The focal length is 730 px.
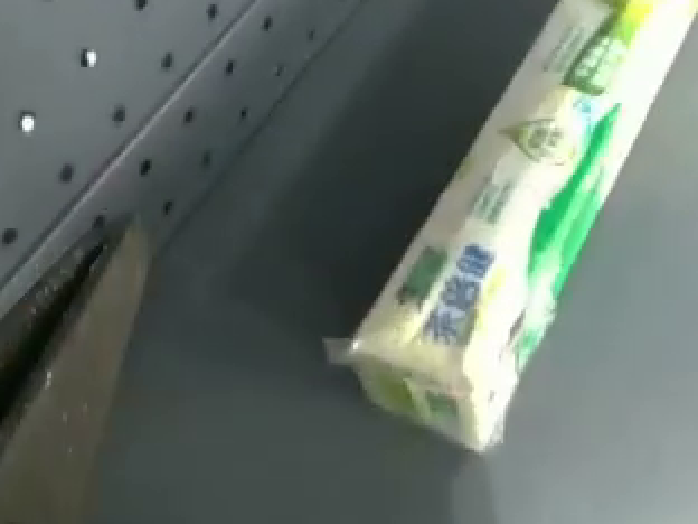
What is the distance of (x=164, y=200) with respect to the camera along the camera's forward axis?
24.4cm

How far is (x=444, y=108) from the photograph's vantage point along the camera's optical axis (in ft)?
0.924

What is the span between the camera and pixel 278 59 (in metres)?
0.272

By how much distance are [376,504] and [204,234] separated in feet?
0.341

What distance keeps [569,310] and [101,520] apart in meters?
0.153

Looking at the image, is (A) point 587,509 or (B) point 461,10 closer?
(A) point 587,509

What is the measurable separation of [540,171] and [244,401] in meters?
0.108

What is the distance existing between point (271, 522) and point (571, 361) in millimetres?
103

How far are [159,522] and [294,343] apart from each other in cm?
6.3

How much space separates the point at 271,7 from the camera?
25.6 cm

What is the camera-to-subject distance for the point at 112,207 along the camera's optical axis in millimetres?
225

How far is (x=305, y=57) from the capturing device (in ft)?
0.952

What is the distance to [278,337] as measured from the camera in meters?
0.226

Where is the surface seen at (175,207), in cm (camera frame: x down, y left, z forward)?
(-1.8, 5.8, 25.0)

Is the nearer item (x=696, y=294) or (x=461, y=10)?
(x=696, y=294)

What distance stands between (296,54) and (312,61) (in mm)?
13

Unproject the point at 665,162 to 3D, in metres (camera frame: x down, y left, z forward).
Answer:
(-0.036, -0.115, 0.262)

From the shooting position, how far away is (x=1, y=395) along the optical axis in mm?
90

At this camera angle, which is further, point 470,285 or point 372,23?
point 372,23

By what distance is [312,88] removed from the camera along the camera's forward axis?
0.936ft

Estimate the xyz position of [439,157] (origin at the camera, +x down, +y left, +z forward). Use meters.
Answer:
(-0.038, -0.034, 0.270)
